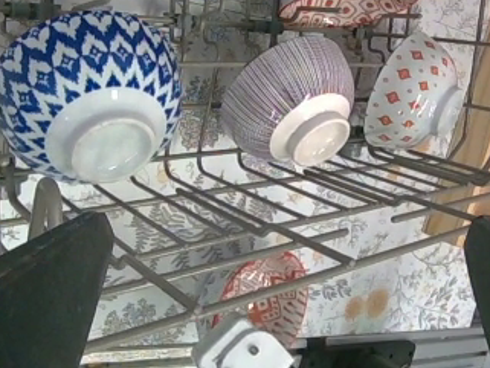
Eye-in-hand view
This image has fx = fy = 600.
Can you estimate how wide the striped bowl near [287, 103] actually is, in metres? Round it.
Probably around 0.10 m.

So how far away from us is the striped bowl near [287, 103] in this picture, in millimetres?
Maybe 420 mm.

